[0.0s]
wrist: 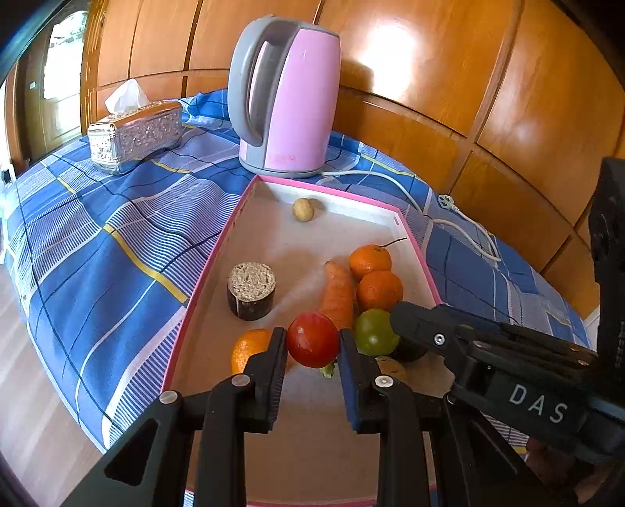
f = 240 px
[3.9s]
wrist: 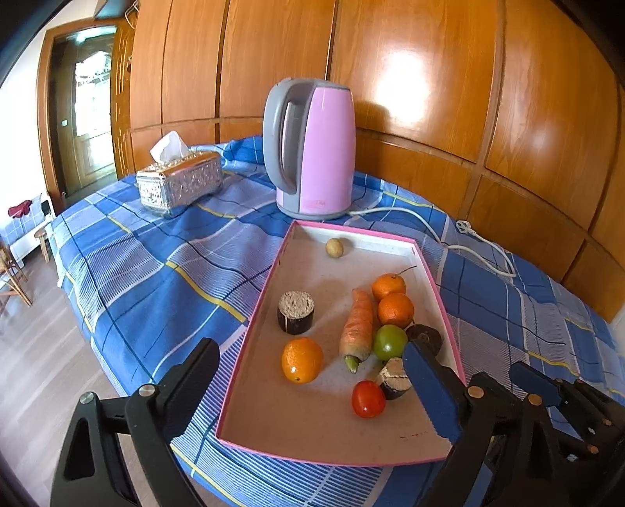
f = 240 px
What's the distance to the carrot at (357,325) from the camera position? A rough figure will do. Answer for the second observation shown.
Maybe 203 mm.
